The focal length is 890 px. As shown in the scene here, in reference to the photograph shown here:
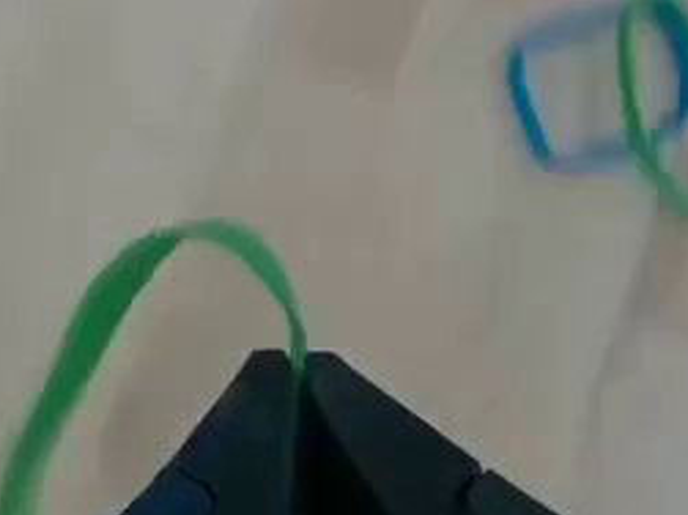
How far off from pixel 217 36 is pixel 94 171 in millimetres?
57

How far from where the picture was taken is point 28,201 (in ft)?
0.851

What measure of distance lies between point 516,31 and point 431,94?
0.035 meters

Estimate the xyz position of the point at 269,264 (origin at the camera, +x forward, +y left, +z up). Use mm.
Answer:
(277, 24, -2)

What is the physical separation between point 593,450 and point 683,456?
30 mm

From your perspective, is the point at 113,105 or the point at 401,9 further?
the point at 401,9

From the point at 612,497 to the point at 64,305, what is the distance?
0.183 meters

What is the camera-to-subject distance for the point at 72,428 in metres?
0.260

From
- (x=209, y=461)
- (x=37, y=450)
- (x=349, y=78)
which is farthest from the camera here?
(x=349, y=78)

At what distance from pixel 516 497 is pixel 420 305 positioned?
215 millimetres

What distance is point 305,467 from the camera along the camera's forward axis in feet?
0.289

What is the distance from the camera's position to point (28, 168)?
260mm

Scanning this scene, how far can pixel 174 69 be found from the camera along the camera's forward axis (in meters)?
0.271

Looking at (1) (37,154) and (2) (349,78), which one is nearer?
(1) (37,154)

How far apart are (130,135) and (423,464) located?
21.1 centimetres

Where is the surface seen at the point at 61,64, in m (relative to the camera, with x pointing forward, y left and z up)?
(0.263, 0.087, 0.060)

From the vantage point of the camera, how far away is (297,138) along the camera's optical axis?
0.280 meters

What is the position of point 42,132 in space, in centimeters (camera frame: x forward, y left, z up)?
(26.1, 9.2, 3.8)

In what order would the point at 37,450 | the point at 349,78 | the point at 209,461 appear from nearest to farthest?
the point at 209,461 → the point at 37,450 → the point at 349,78

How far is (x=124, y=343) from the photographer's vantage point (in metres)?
0.265

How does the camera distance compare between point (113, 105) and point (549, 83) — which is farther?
point (549, 83)

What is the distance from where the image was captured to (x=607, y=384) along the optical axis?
11.89 inches

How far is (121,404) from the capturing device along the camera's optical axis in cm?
26.4
